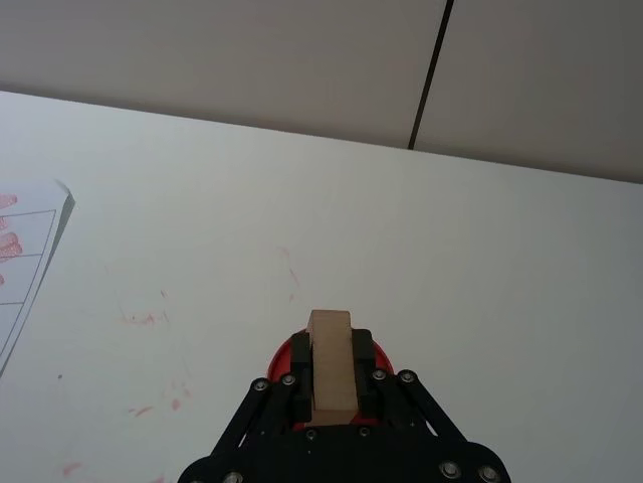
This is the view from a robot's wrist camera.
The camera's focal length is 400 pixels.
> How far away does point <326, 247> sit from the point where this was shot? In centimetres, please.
It's 25.8 cm away.
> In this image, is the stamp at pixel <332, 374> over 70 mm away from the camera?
yes
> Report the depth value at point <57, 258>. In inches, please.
I'd say 9.6 in.
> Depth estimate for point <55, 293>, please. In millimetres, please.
231 mm or so.
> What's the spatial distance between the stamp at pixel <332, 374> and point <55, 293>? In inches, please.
Looks like 7.0 in.
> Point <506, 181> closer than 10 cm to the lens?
no
